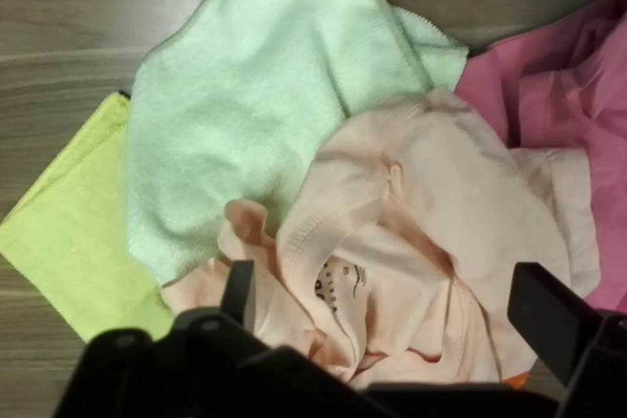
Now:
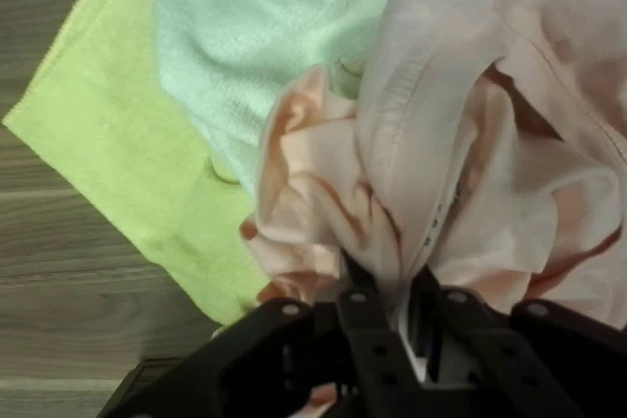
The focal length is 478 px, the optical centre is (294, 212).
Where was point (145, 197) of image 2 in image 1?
[102, 306]
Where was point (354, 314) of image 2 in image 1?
on the gripper
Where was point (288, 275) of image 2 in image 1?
hidden
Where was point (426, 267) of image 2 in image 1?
moved
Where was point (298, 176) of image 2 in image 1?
hidden
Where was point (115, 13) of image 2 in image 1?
[93, 166]
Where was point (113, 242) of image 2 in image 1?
[70, 337]
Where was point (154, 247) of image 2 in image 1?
hidden
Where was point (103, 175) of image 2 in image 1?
[68, 285]
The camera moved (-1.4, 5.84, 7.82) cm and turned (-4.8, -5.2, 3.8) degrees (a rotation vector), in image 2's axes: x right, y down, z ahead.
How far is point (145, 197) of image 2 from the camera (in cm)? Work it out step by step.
Same point in image 1: (102, 306)
Lens distortion: small
With the camera's turn undone = (102, 306) rotated by (4.8, 5.2, -3.8) degrees = (158, 273)
Disparity in y = 273 - 197 = 76 px
Pixels from centre = 273 - 212 = 61 px
Depth = (focal length * move down - pixels from centre * move ahead) / disparity = (478 * 5.84 - 61 * 7.82) / 76 = (2791.52 - 477.02) / 76 = 2314.5 / 76 = 30.5 cm
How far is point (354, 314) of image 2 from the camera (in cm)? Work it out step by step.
Same point in image 1: it moves with the camera, so can't triangulate
Estimated depth ~ 11.9 cm
